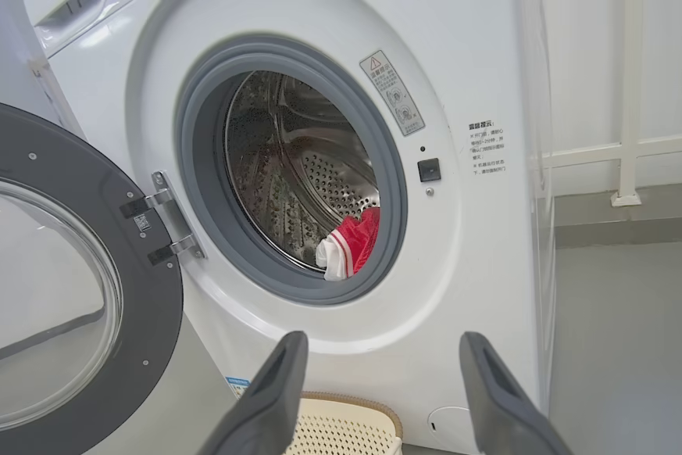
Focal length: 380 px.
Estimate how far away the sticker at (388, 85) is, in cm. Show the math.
Actual size ≈ 7.8 cm
Opposite edges: (370, 55), (417, 131)
Size in pixels = √((417 − 370)² + (131 − 55)²) = 89 px
Depth = focal length × actual size ÷ size in pixels = 380 × 7.8 ÷ 89 = 33.3 cm
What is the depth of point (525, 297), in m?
0.383
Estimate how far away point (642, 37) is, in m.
0.821
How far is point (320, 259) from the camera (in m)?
0.569
